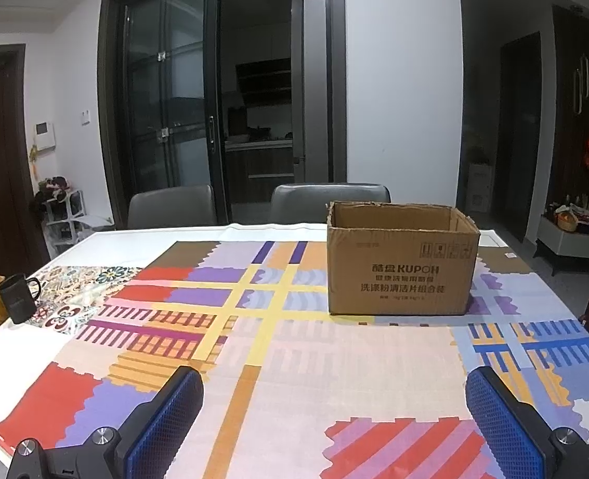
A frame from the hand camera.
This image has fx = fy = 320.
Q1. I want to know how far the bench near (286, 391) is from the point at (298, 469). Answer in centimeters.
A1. 11.3 cm

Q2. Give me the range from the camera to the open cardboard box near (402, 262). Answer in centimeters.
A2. 45.3 cm

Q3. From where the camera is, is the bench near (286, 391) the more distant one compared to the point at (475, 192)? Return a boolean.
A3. False

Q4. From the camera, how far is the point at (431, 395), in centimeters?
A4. 33.1 cm

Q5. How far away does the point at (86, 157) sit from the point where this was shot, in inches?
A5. 73.1 in

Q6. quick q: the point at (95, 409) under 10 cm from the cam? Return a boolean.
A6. False

